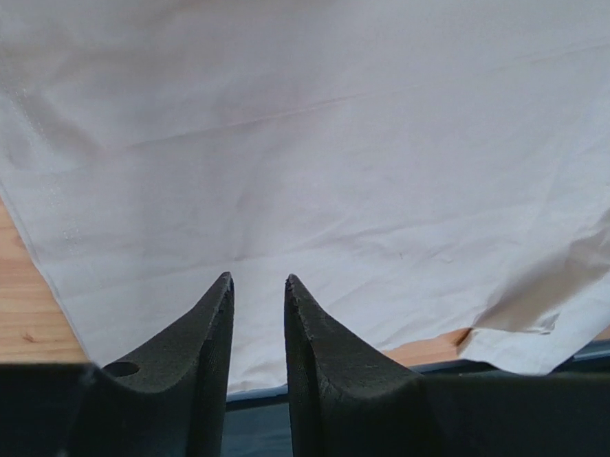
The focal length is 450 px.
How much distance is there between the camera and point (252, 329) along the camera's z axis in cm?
33.2

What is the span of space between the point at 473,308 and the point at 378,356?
35.6 cm

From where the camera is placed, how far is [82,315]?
269mm

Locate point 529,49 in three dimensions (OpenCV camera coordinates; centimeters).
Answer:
(12.2, -9.9, 25.7)

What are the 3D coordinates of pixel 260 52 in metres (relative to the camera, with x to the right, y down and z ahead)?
(-0.021, -0.082, 0.207)

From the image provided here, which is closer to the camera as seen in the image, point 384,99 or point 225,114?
point 225,114

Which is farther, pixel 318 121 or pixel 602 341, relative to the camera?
pixel 602 341

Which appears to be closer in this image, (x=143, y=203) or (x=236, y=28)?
(x=236, y=28)

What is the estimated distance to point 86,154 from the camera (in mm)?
208

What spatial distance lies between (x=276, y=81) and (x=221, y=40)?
3.4 centimetres

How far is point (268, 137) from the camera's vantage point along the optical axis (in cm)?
23.6

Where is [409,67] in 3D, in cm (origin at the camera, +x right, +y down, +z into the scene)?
(5.4, -8.4, 23.9)

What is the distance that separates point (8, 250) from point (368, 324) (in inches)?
10.52

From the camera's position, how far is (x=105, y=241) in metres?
0.241

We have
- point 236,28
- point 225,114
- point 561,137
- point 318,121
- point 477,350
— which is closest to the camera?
point 236,28

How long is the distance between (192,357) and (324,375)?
0.96 inches

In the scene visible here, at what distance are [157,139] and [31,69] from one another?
0.203ft

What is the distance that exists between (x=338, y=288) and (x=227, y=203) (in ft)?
0.396

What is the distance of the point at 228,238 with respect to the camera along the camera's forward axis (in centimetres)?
27.0

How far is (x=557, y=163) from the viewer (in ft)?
1.069

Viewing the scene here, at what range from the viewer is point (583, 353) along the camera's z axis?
0.557 meters

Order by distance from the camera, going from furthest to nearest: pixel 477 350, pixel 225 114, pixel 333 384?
pixel 477 350
pixel 225 114
pixel 333 384

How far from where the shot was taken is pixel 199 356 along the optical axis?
8.0 centimetres
